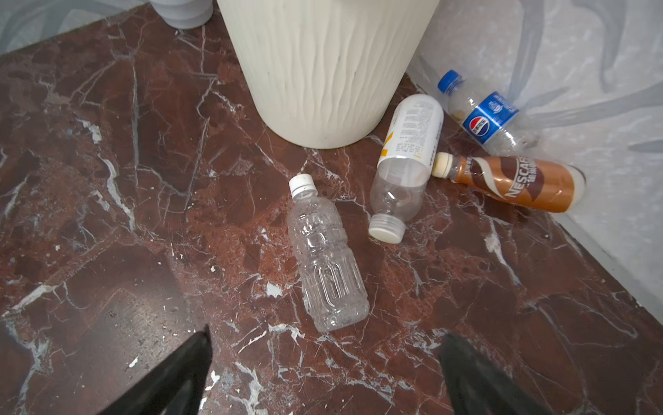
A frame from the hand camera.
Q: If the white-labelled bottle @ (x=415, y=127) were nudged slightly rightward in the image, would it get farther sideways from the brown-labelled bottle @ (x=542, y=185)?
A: No.
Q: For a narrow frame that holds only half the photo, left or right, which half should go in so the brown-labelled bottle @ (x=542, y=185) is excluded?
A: Left.
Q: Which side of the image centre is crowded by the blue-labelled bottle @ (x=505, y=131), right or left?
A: Right.
